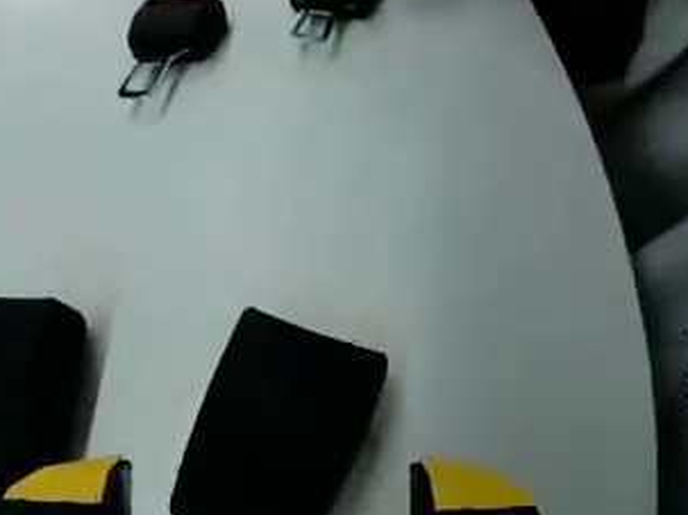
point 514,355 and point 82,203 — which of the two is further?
point 82,203

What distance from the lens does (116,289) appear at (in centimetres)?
18.3

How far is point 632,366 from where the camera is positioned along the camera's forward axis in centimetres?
17.3

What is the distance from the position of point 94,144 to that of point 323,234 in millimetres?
130

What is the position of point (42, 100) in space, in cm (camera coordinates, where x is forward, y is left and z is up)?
(23.2, 17.6, 9.2)

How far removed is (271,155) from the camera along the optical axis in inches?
8.43

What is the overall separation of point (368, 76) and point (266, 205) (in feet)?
0.307

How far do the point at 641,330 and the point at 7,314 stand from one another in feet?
0.838

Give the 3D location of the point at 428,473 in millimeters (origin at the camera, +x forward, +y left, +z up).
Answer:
(96, -20, -46)

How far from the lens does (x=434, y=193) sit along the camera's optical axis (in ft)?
0.678

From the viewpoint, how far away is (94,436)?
6.12 inches

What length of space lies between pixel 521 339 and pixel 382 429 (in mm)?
64

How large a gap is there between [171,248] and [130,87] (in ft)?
0.362

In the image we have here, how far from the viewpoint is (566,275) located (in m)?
0.191

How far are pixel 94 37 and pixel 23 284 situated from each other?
6.96 inches

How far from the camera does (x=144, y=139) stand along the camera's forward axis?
0.715 feet

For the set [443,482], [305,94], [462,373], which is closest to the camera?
[443,482]

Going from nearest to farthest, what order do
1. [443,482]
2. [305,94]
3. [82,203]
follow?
[443,482] < [82,203] < [305,94]

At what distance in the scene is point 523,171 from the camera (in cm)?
21.3

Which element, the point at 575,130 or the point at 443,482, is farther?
the point at 575,130

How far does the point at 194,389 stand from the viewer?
0.547ft

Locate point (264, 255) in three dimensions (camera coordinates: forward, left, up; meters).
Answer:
(0.192, 0.032, 0.001)
